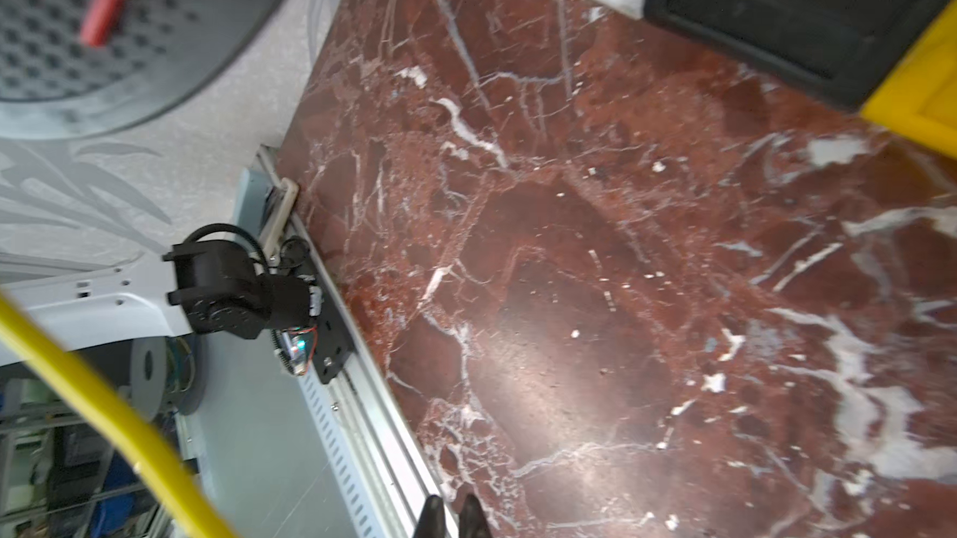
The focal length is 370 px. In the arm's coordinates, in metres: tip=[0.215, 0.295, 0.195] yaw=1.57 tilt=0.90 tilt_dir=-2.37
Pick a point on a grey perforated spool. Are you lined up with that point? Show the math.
Grey perforated spool: pixel (47, 76)
Spot straight below the gripper: (631, 415)
Offset right in the picture ≈ -0.049 m
Offset up in the picture ≈ 0.094 m
Picture right, in the arm's axes = (cos(yaw), sin(yaw)) = (cos(1.57), sin(1.57)) = (0.001, 1.000)
Picture up, in the arm's axes = (-sin(yaw), cos(yaw)) = (-1.000, 0.001)
Move = offset right · picture right + offset up · picture up = -0.049 · (0.001, 1.000) + 0.094 · (-1.000, 0.001) = (-0.094, -0.049) m
Target = tip + move = (0.215, 0.295) + (-0.094, -0.049) = (0.121, 0.246) m
Length of the move = √((-0.094)² + (-0.049)²) = 0.106 m
Lined up (within 0.02 m)? 0.106 ≥ 0.02, so no
